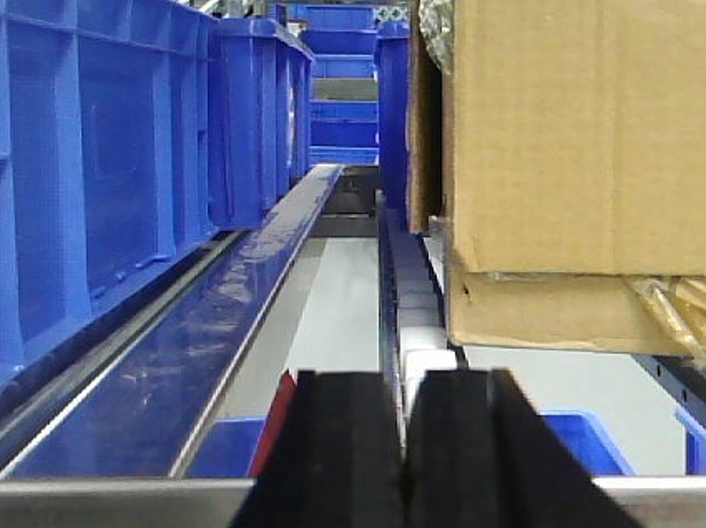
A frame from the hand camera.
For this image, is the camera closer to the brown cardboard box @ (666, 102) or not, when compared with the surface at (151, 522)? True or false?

False

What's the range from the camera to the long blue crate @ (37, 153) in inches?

13.2 inches

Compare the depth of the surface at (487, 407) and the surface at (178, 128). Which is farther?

The surface at (178, 128)

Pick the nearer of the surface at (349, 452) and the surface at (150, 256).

The surface at (349, 452)

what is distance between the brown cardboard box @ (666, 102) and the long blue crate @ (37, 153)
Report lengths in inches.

9.9 inches

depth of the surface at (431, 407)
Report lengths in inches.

4.0 inches

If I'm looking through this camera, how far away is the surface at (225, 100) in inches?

24.5 inches

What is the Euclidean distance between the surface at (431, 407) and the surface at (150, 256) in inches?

16.2 inches

